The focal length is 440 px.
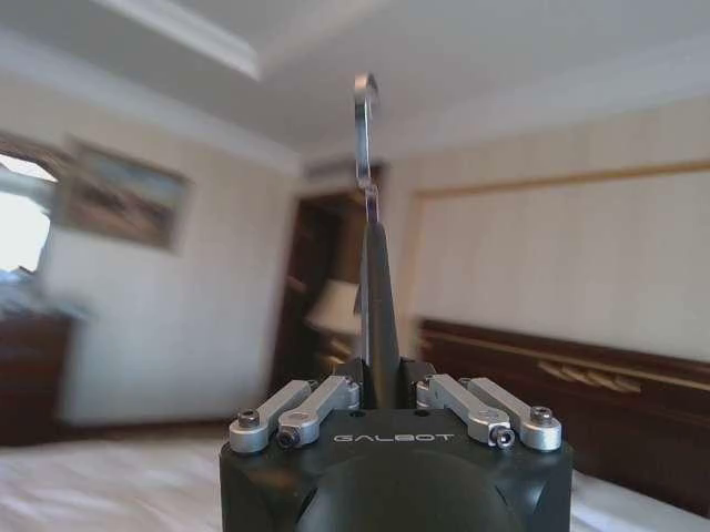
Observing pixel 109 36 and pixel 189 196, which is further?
pixel 189 196

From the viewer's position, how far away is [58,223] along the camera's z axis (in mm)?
2906

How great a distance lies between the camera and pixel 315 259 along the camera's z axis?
409.8cm

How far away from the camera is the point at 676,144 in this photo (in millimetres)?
1831

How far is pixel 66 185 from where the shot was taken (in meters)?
2.926

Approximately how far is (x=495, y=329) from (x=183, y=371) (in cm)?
249.3

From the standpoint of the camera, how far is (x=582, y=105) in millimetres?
2151

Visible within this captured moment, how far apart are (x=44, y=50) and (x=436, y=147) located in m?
2.554

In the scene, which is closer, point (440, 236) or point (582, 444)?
point (582, 444)

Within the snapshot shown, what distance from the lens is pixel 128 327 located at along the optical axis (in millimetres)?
3219

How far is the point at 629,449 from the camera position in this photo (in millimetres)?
1724

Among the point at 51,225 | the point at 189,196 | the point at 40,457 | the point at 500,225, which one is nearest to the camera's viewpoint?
the point at 40,457

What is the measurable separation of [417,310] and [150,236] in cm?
208.1

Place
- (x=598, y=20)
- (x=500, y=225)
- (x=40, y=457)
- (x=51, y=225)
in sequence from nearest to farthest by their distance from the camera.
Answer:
(x=40, y=457), (x=598, y=20), (x=500, y=225), (x=51, y=225)

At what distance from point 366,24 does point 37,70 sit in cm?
225.9

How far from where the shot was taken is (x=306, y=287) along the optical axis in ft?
13.291

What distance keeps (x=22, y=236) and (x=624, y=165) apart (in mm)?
3443

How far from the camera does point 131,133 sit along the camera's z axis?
3.181m

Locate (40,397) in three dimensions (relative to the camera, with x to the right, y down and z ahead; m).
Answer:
(-1.820, 0.719, 2.486)

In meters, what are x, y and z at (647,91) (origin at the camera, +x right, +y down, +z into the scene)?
(1.294, -0.809, 1.939)

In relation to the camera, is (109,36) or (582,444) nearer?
(582,444)

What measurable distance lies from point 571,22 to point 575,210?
814mm

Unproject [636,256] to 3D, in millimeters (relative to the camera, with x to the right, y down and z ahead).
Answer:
(1198, -67, 1869)
